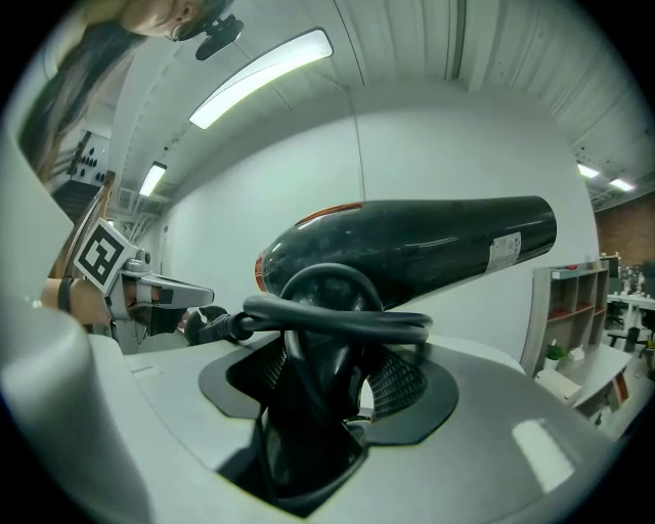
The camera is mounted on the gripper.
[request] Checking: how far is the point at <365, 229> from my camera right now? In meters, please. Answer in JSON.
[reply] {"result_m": 0.096}
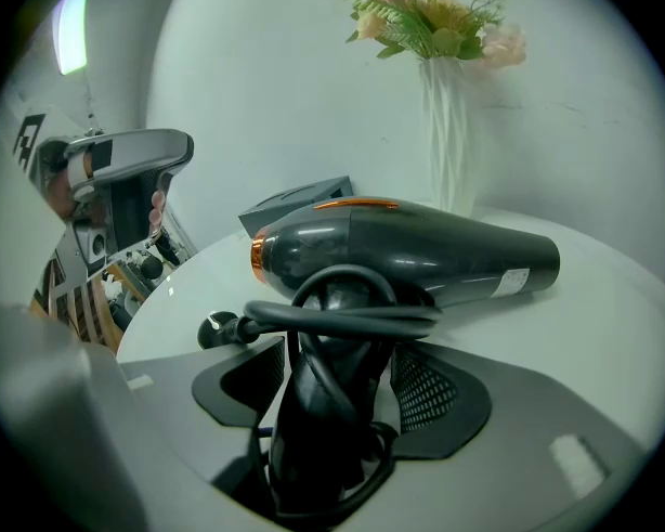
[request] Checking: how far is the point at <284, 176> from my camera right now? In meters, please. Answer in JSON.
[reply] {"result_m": 0.418}
